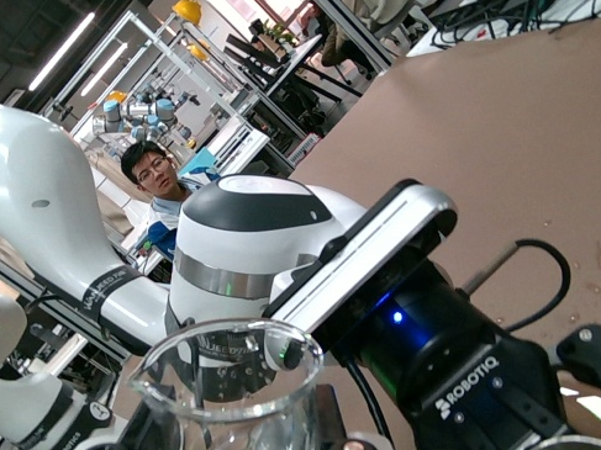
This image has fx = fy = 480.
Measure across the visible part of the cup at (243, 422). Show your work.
Actual size ≈ 4.3 cm
Edge pixels: (158, 422), (316, 422)
Size in the image = 316 − 158 = 158 px
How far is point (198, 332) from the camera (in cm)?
15.1
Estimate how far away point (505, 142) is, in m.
0.628
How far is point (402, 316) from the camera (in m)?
0.203
